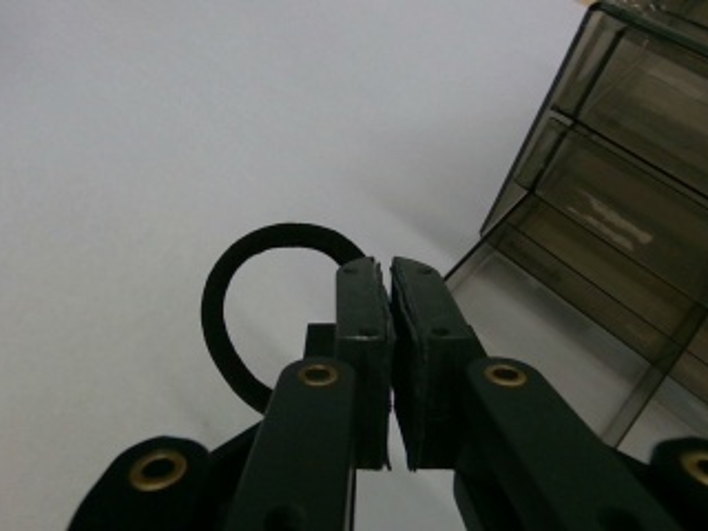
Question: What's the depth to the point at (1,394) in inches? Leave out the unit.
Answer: 6

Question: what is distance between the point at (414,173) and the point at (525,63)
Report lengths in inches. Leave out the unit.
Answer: 4

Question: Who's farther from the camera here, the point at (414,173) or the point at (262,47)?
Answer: point at (262,47)

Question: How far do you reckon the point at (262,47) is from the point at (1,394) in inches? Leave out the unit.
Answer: 8

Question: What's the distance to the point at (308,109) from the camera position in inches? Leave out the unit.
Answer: 10

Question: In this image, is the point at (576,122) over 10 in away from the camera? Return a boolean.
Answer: False

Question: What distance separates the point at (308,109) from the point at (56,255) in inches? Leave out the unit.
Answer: 5

